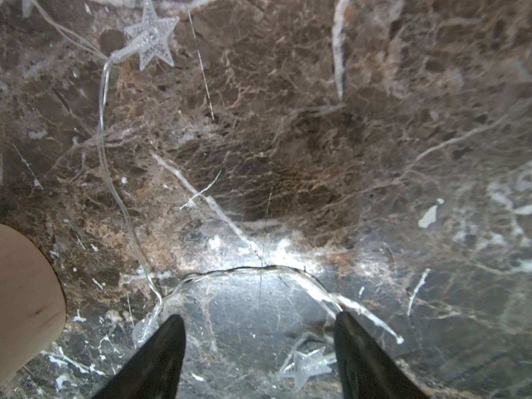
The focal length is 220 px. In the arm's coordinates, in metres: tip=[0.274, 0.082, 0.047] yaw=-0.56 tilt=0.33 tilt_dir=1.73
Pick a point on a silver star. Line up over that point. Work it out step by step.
Silver star: at (148, 34)
Spot straight below the gripper: (275, 275)
Error right in the picture ≈ -0.069 m
Error up in the picture ≈ 0.123 m
Picture right, in the arm's axes = (cos(yaw), sin(yaw)) = (cos(-0.56), sin(-0.56)) = (0.847, -0.531)
Picture up, in the arm's axes = (-sin(yaw), cos(yaw)) = (0.531, 0.847)
Move = error right * picture right + error up * picture up = -0.069 * (0.847, -0.531) + 0.123 * (0.531, 0.847) = (0.007, 0.141) m
Goal = tip + move = (0.274, 0.082) + (0.007, 0.141) = (0.281, 0.223) m
Length of the move = sqrt(0.007^2 + 0.141^2) = 0.141 m
Lined up before the move (within 0.02 m)? 0.141 >= 0.02, so no
